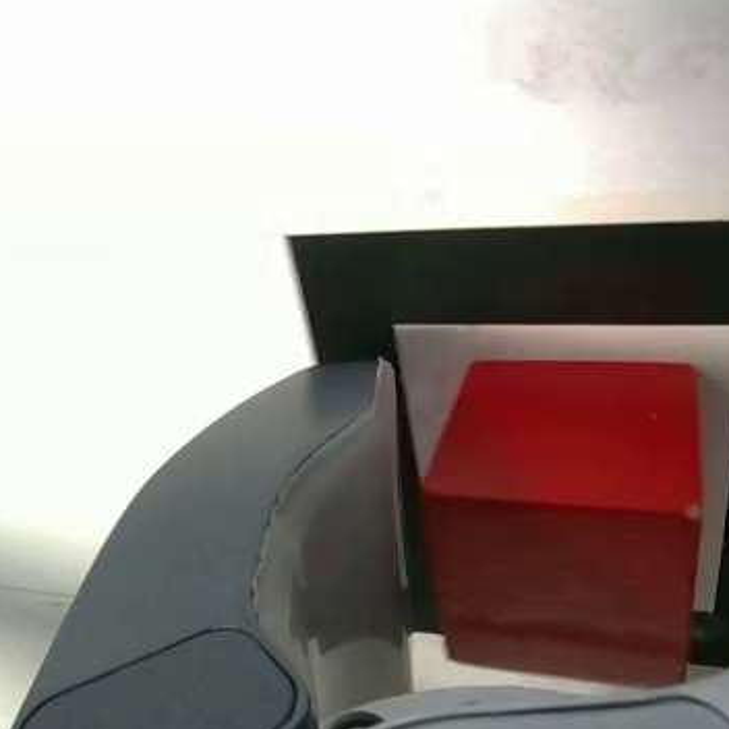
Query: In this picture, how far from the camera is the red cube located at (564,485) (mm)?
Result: 119 mm
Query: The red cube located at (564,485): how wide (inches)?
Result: 1.6 in
